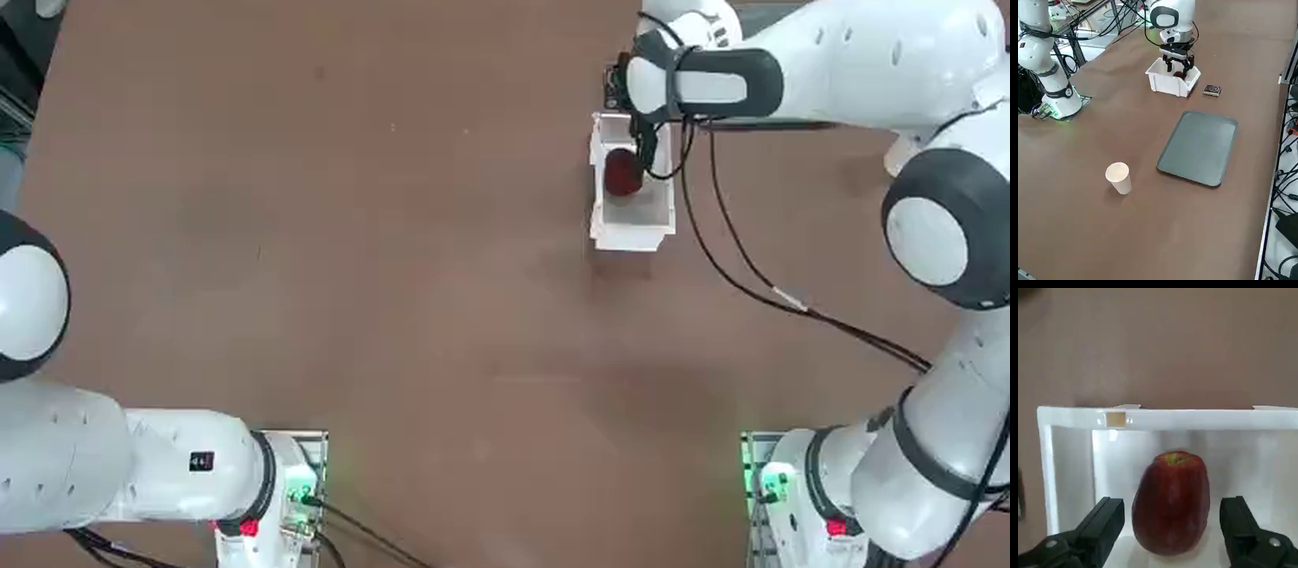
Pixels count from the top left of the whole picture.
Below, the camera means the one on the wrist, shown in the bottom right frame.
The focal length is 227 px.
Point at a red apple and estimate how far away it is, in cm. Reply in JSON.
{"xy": [1171, 503], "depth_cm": 17.4}
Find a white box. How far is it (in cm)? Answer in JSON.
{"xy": [1204, 420], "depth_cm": 12.5}
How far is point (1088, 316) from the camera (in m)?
0.208
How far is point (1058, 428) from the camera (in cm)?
16.5
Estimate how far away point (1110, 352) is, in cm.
21.5
